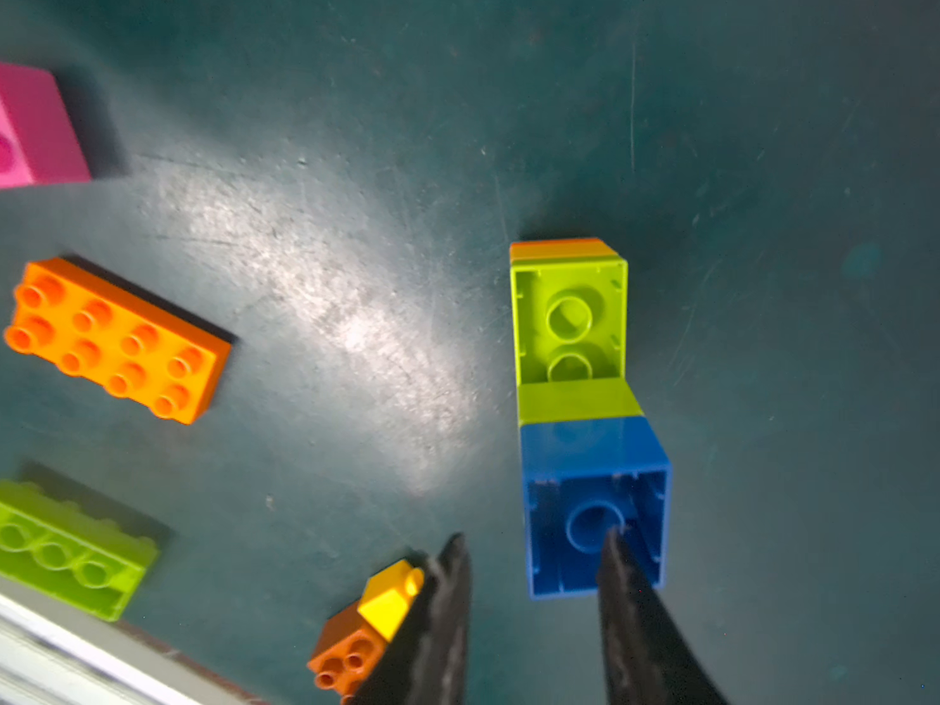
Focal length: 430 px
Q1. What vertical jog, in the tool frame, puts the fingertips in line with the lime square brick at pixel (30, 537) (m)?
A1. down 0.06

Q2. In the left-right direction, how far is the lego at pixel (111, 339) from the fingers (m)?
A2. left 0.15

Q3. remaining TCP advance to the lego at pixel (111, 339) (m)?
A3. 0.07

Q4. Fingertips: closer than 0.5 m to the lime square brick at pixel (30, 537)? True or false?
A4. True

